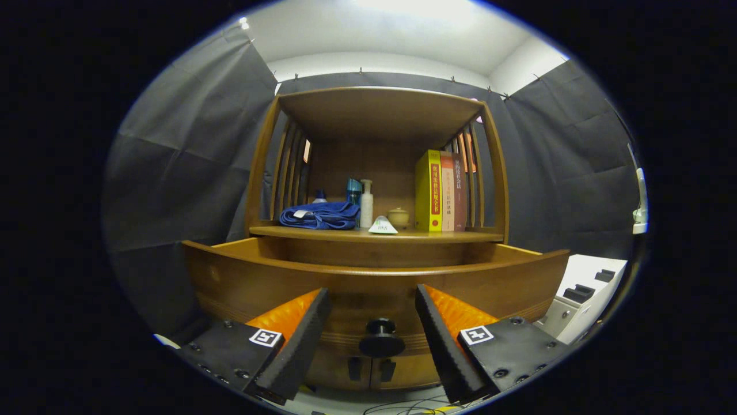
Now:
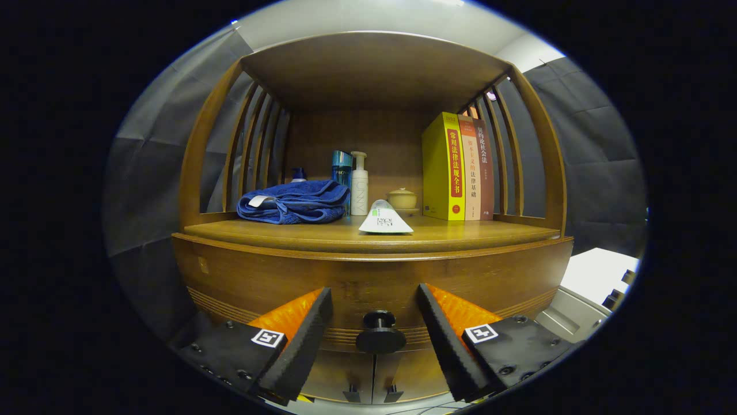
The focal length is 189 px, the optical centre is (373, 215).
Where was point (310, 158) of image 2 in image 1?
[327, 182]
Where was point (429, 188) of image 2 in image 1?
[419, 207]
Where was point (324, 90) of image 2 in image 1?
[341, 130]
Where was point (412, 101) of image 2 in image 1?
[408, 138]
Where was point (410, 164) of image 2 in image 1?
[405, 188]
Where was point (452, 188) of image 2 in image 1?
[433, 208]
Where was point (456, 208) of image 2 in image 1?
[435, 222]
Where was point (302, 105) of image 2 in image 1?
[323, 138]
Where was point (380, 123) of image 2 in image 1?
[383, 155]
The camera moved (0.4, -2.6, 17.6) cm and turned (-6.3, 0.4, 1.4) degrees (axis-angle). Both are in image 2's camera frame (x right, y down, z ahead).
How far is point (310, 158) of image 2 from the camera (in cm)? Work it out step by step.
In image 1: (327, 182)
Lens distortion: too large to triangulate
Estimated depth ≈ 57.9 cm
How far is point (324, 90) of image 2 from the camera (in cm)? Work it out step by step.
In image 1: (341, 130)
Lens distortion: too large to triangulate
Estimated depth ≈ 39.1 cm
